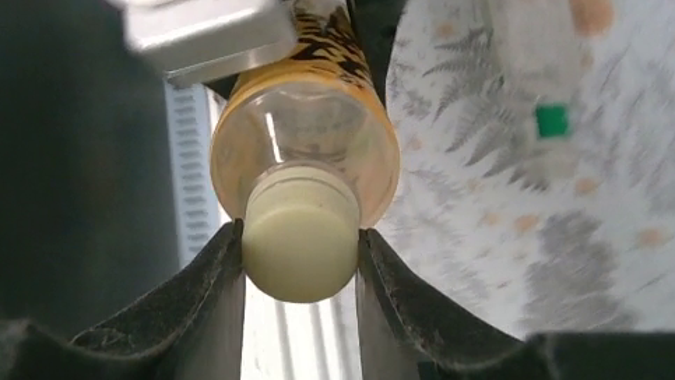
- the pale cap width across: 2.8 centimeters
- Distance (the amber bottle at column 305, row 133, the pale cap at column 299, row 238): 4.3 centimeters
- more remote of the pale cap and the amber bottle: the amber bottle
